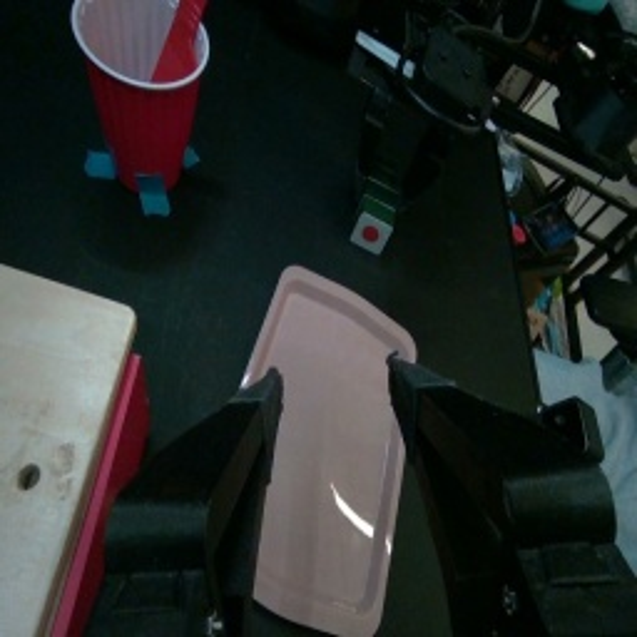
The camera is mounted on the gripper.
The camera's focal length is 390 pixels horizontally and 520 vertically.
From the viewpoint of this shot, is pixel (x=274, y=245) under 18 cm away? -> Nope.
From the viewpoint of this shot, is pixel (x=123, y=113) under 50 cm away? -> Yep.
From the viewpoint of this shot, is pixel (x=125, y=192) under 16 cm away? -> Nope.
From the viewpoint of this shot, is pixel (x=317, y=508) under 40 cm away? -> Yep.
From the viewpoint of this shot, is pixel (x=294, y=600) under 10 cm away? -> Nope.
From the viewpoint of this shot, is pixel (x=128, y=260) under 21 cm away? -> Nope.
What's the length of the vector from pixel (x=128, y=260) to pixel (x=317, y=508)? -> Just about 22.5 cm.
